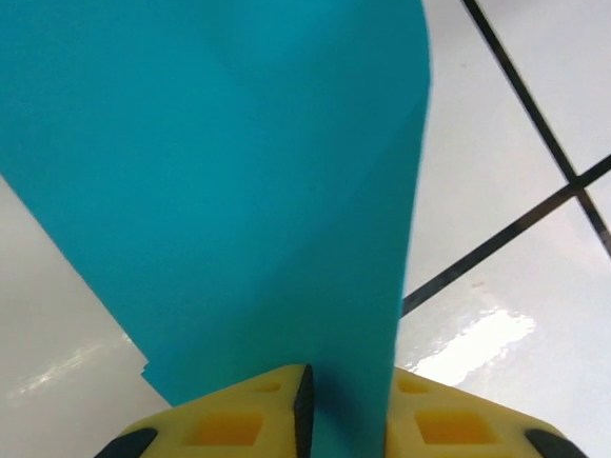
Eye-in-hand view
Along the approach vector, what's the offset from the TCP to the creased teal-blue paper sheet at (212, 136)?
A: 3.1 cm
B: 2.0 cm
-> A
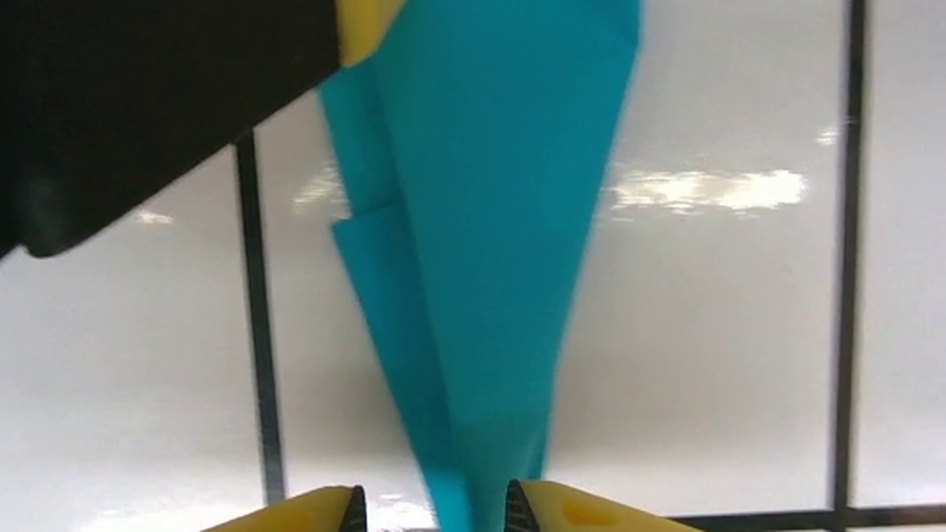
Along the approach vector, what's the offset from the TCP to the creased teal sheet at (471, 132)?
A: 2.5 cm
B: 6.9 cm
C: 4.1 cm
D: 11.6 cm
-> C
